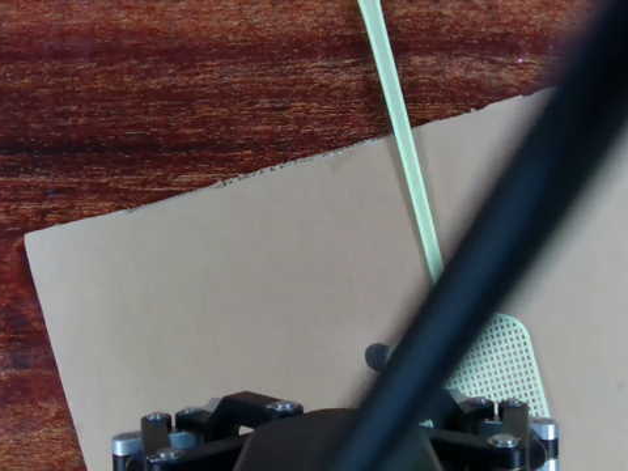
measured depth of the surface at (551, 347):
43 cm
the surface at (332, 56) distance from viewpoint:
44 cm
depth to the surface at (390, 147):
44 cm
spatial distance the surface at (551, 347) to the surface at (540, 322):
2 cm
camera-to-surface at (46, 179) distance:
45 cm
the surface at (230, 313) / the surface at (332, 56) distance:
20 cm
